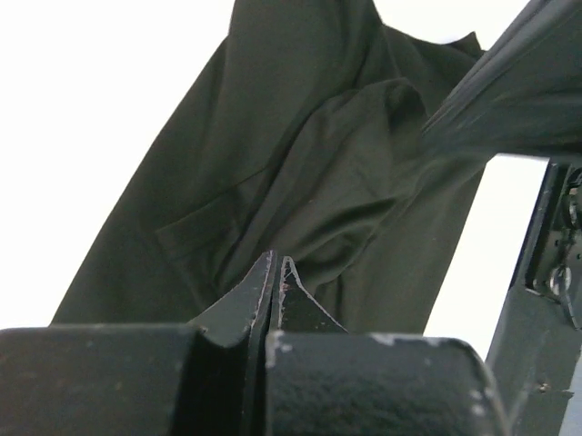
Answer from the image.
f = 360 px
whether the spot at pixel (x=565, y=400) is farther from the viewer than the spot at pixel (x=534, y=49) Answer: Yes
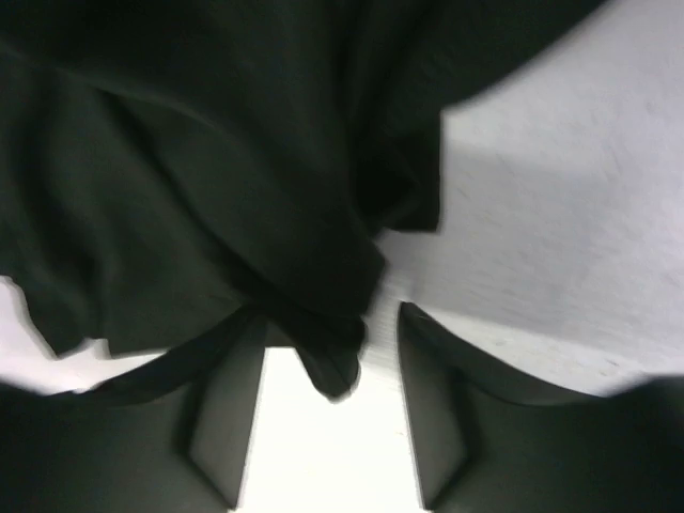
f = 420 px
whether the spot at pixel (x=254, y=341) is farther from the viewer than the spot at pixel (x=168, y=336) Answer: No
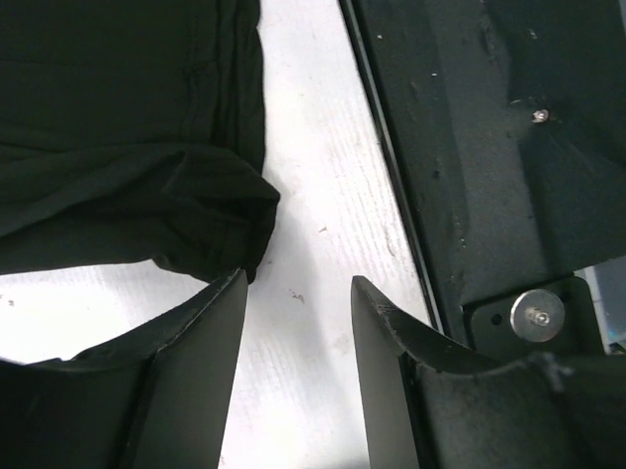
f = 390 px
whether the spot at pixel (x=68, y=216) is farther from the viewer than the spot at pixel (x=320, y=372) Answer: No
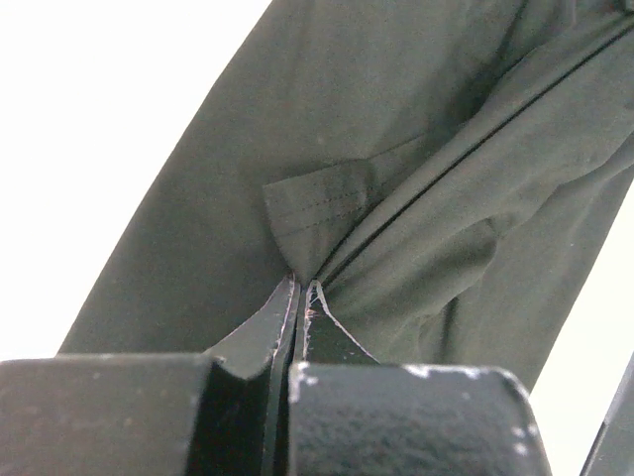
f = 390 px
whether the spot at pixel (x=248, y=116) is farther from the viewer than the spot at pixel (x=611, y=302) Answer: No
